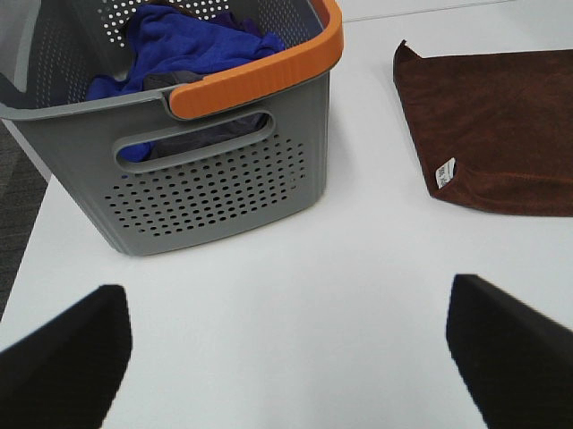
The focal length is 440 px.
Query: For this image, determine the depth of the surface at [451, 379]. (Unit: metres)
Result: 0.341
Query: I'd like the distance from the camera to the surface at [367, 382]. (Unit: metres)
Result: 0.345
Query: which one is more distant the surface at [51, 130] or the surface at [295, 295]
Result: surface at [295, 295]
Query: Tell me the distance from the camera to the surface at [310, 398]. (Unit: metres)
Result: 0.341
Query: Find which of the surface at [482, 44] and the surface at [438, 396] lies farther from the camera.
Result: surface at [482, 44]
